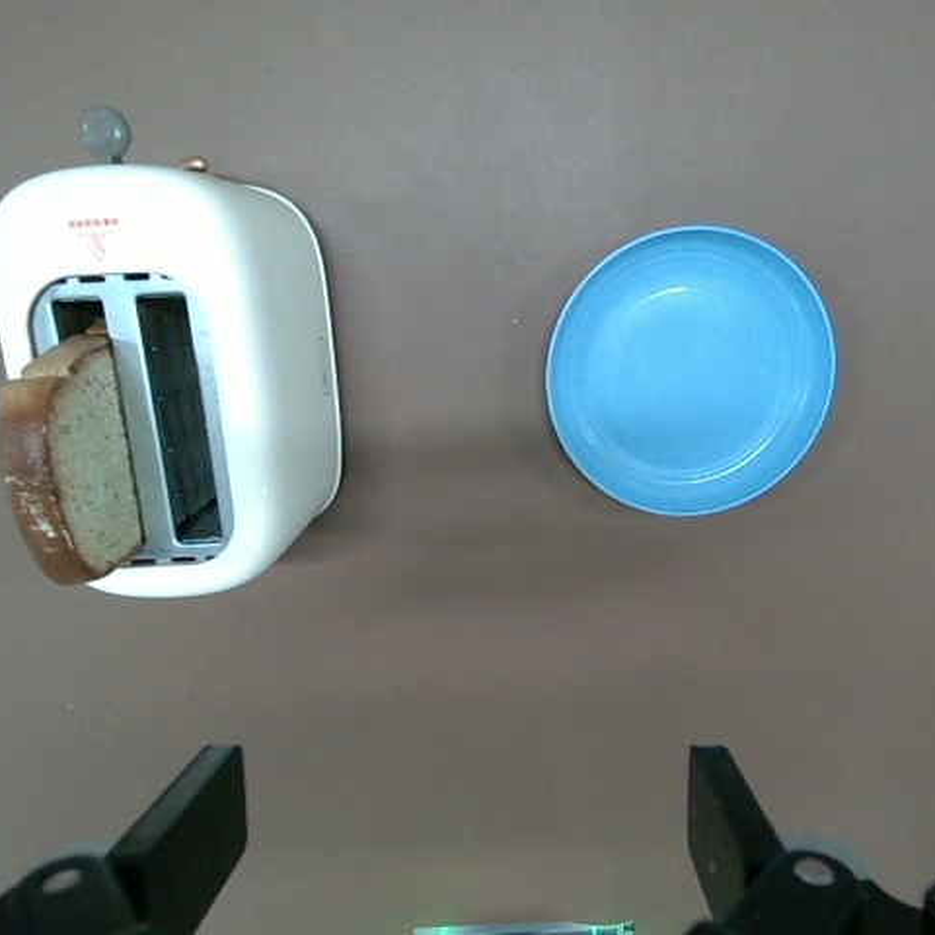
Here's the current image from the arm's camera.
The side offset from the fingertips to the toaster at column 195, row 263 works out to fourteen centimetres to the left.
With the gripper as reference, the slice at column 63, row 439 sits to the left.
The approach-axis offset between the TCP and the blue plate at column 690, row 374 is thirty-eight centimetres.
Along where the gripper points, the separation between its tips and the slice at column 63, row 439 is seventeen centimetres.
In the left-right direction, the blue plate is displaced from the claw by thirteen centimetres to the right.
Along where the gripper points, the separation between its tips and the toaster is twenty-one centimetres.
